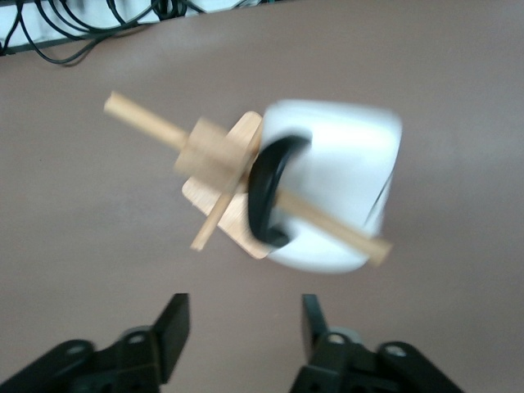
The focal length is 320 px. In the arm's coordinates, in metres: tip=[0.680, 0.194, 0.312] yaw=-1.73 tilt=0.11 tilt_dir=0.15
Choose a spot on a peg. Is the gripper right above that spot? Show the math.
Peg: pixel (327, 226)
Spot straight below the gripper: (265, 245)
Error right in the image ≈ 0.043 m
Error up in the image ≈ 0.048 m
Image right, in the arm's axes = (cos(yaw), sin(yaw)) = (cos(-1.73), sin(-1.73)) = (-0.159, -0.987)
Image up, in the arm's axes = (-sin(yaw), cos(yaw)) = (0.987, -0.159)
Move = error right × image right + error up × image up = 0.043 × (-0.159, -0.987) + 0.048 × (0.987, -0.159) = (0.041, -0.050) m
Goal = tip + move = (0.680, 0.194) + (0.041, -0.050) = (0.721, 0.144) m
Length of the move = √(0.041² + (-0.050)²) = 0.065 m
Lined up (within 0.02 m)? 0.065 ≥ 0.02, so no
